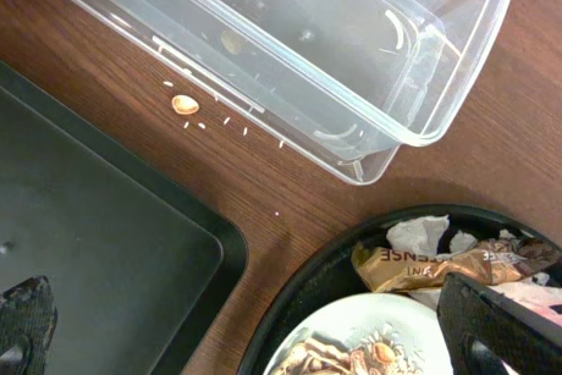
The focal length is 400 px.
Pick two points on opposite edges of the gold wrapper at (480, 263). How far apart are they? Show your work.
Physical span ≈ 15.2 cm
Opposite edges: (356, 269), (555, 261)
Span in the image = sqrt((555 - 356)^2 + (269 - 261)^2) = 199 px
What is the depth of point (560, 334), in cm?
6.5
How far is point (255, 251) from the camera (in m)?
0.297
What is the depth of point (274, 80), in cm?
29.5
